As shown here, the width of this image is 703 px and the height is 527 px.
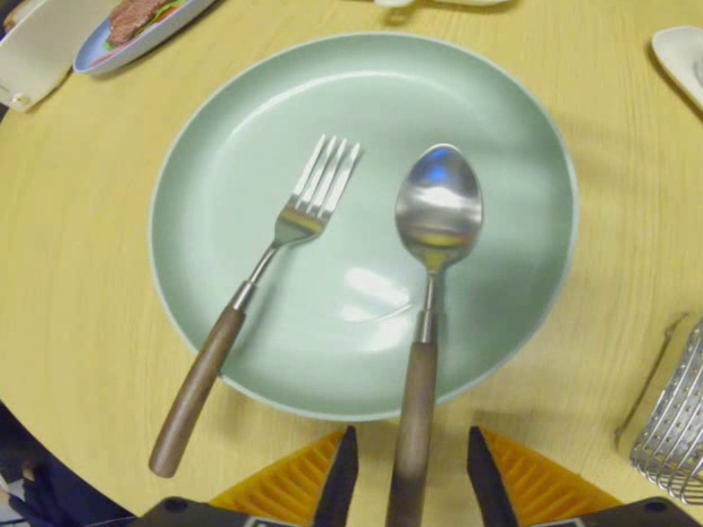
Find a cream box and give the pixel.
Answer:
(41, 41)

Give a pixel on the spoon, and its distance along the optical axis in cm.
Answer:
(425, 313), 14.5 cm

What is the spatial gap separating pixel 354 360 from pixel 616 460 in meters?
0.15

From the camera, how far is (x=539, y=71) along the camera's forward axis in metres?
0.17

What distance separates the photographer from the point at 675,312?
0.13 meters

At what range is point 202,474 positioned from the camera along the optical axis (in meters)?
0.17

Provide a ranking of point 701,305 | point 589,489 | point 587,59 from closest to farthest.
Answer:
point 589,489 < point 701,305 < point 587,59

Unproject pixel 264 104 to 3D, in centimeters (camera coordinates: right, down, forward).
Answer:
(-5.4, -10.2, 18.5)

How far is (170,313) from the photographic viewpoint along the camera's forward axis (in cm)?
16.6

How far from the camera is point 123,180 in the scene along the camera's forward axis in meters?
0.21

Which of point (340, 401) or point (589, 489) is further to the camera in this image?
point (340, 401)

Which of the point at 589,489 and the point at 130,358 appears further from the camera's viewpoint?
the point at 130,358

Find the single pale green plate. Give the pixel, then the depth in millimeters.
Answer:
(236, 121), 186 millimeters

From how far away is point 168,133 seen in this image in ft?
0.70

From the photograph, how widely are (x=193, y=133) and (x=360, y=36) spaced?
0.11m

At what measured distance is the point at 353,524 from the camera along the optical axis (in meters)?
0.15

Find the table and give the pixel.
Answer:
(53, 236)

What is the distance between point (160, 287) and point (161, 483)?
0.16m

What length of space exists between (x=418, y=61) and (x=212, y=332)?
0.18 metres

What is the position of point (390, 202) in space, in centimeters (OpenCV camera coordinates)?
(1.8, -3.3, 16.8)

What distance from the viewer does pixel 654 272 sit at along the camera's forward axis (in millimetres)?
136
